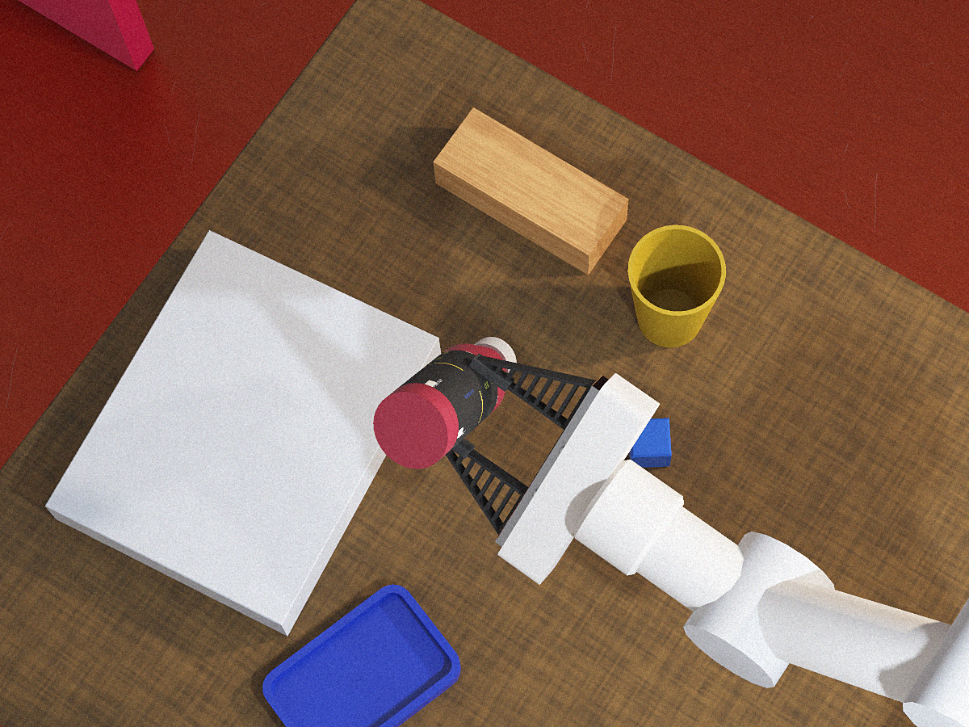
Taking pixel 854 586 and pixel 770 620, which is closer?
pixel 770 620

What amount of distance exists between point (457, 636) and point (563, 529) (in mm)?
219

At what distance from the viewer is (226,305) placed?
56.99 inches

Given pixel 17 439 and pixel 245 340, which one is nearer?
pixel 245 340

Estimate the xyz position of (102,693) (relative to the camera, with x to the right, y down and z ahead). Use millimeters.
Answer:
(-256, 221, 1394)

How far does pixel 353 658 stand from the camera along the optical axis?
4.573ft

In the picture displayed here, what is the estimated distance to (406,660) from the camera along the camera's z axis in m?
1.392

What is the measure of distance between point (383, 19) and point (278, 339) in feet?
0.913

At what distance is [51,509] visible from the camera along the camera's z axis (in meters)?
1.403

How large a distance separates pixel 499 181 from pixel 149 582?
371 mm

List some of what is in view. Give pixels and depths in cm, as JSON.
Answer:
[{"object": "bottle", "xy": [439, 405], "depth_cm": 116.4}, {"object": "box", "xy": [242, 431], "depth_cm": 141.6}]

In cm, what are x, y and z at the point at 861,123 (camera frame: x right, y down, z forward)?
(44.5, -28.4, 245.6)

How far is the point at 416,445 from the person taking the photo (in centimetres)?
117.4

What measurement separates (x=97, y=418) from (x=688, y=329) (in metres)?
0.409

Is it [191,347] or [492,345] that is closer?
[492,345]

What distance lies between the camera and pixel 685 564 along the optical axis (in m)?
1.177

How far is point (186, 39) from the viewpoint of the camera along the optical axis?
252.1 cm

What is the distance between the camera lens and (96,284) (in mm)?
2416
